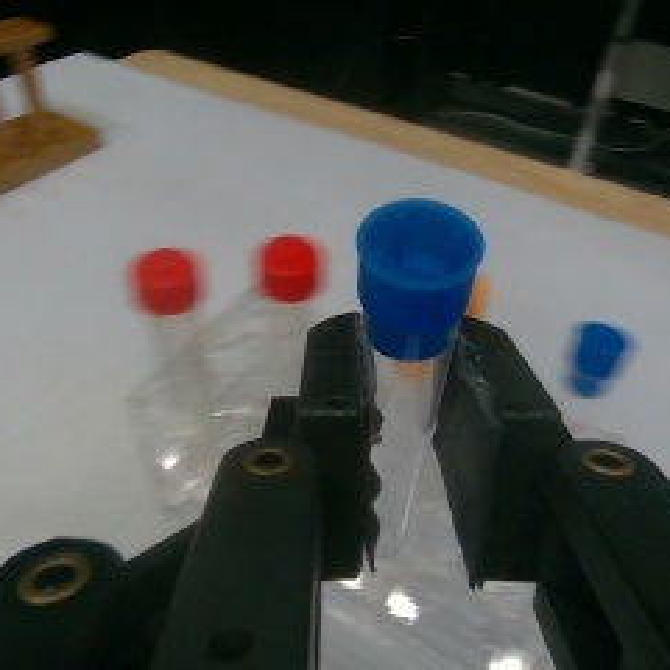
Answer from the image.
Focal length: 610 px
**Suppose the robot is aiming for the blue-capped tube at pixel 420,241 but is positioned above the red cap at pixel 288,252 by mistake. To fix this, should it move left or right?**
right

**Moving rightward in the image from the blue-capped tube at pixel 420,241, is the gripper heading away from or toward the red cap at pixel 288,252?**
away from

